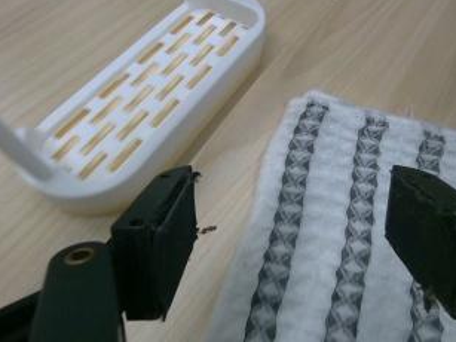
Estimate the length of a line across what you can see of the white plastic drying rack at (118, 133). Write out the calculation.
Physical size: about 13.9 cm
Opposite edges: (8, 154), (258, 59)
Size in pixels = sqrt((258 - 8)^2 + (154 - 59)^2) = 267 px
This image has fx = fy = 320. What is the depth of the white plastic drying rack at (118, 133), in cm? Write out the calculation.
Depth = focal length * physical size / size in pixels = 320 * 13.9 / 267 = 16.7 cm
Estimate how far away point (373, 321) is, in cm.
13.8
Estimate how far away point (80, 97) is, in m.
0.171
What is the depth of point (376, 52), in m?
0.228
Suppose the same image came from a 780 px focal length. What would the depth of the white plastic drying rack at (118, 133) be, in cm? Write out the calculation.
Depth = focal length * physical size / size in pixels = 780 * 13.9 / 267 = 40.6 cm
